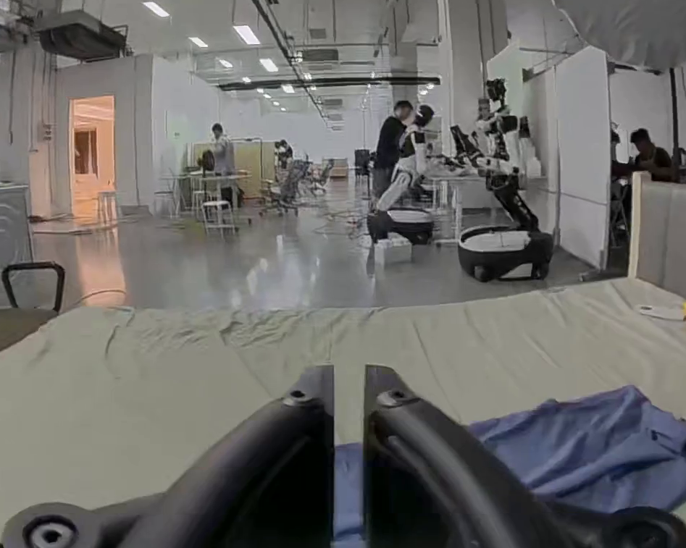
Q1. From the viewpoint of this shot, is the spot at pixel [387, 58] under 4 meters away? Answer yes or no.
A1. no

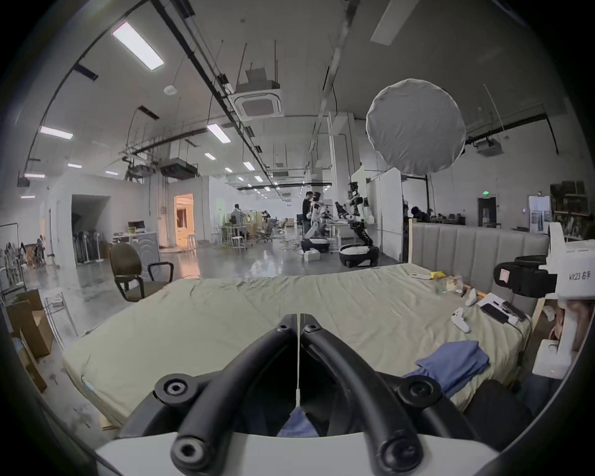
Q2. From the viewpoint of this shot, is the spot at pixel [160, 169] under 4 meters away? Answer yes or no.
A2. no

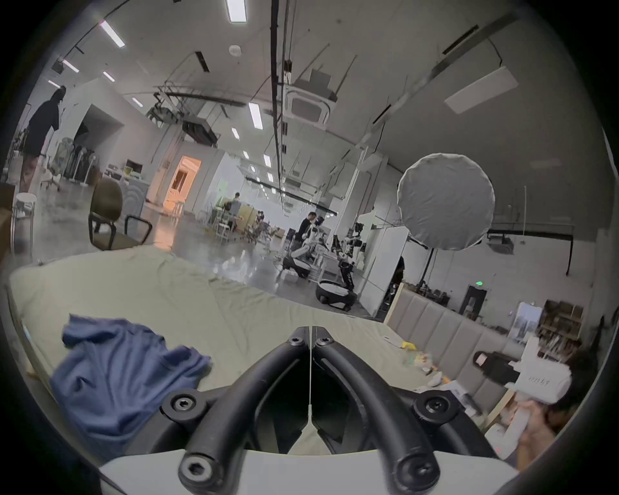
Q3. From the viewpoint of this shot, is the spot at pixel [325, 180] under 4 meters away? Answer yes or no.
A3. no

